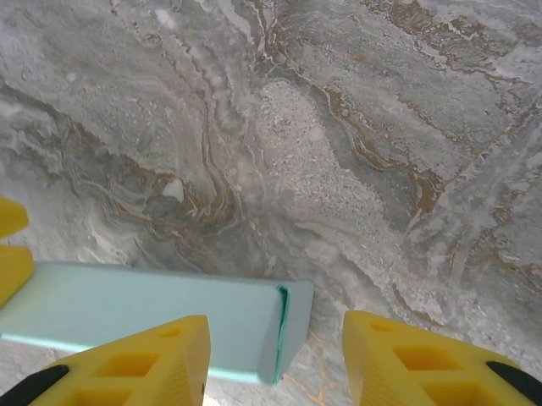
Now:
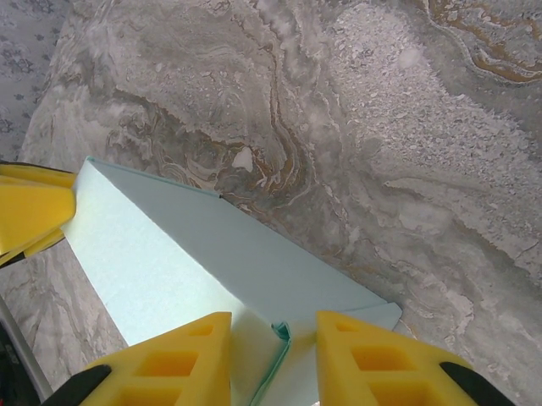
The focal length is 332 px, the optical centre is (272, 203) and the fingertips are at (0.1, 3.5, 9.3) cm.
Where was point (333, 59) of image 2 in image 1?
[259, 120]
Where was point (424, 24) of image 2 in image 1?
[327, 112]
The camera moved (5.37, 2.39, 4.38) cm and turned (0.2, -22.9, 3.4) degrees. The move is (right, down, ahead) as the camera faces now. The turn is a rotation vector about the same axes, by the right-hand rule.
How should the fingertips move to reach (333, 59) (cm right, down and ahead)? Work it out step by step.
Match in image 1: (259, 120)
Lens distortion: small
Without the rotation = (259, 120) rotated by (-0.2, 22.9, -3.4) degrees = (392, 113)
Disparity in x = 392 - 333 = 59 px
Pixels from centre = 392 - 272 = 120 px
Depth = (focal length × move right - pixels from centre × move ahead) / disparity = (332 × 5.37 - 120 × 4.38) / 59 = (1782.84 - 525.6) / 59 = 1257.24 / 59 = 21.3 cm
Right of the camera = (x - centre x) × depth / focal length = (333 - 272) × 21.3 / 332 = 3.9 cm
Down from the camera = (y - centre y) × depth / focal length = (59 - 203) × 21.3 / 332 = -9.2 cm
From the fingertips = (right, down, depth) - fingertips = (3.9, -9.2, 21.3) - (0.1, 3.5, 9.3) = (3.8, -12.7, 12.0) cm
If I closed now, would that point be between the fingertips? no
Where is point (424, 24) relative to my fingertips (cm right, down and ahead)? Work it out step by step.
Match in image 1: (327, 112)
Lens distortion: small
Without the rotation = (327, 112) rotated by (-0.2, 22.9, -3.4) degrees = (475, 91)
Disparity in y = 91 - 24 = 67 px
Pixels from centre = 91 - 203 = -112 px
Depth = (focal length × move down - pixels from centre × move ahead) / disparity = (332 × 2.39 - (-112) × 4.38) / 67 = (793.48 - (-490.56)) / 67 = 1284.04 / 67 = 19.2 cm
Right of the camera ≈ 8.9 cm
Down from the camera ≈ -10.6 cm
From the fingertips = (right, down, depth) - fingertips = (8.9, -10.6, 19.2) - (0.1, 3.5, 9.3) = (8.8, -14.1, 9.9) cm
If I closed now, would that point be between the fingertips? no
